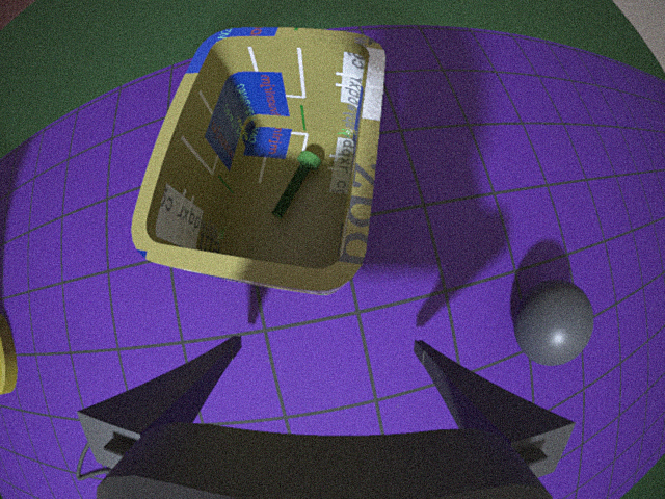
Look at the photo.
Depth comparison of the spot at pixel x=180, y=29 and the ball @ x=553, y=322: the farther is the spot at pixel x=180, y=29.
Along the camera's viewing axis, the bin @ x=254, y=153 is 20 centimetres out.
The image puts the spot at pixel x=466, y=97 at a depth of 21 centimetres.
Of the pair the spot at pixel x=165, y=3 and the bolt @ x=296, y=181, the one farther out is the spot at pixel x=165, y=3.
The image puts the spot at pixel x=321, y=175 at a depth of 19 centimetres.
The spot at pixel x=496, y=161 is at a depth of 20 centimetres.
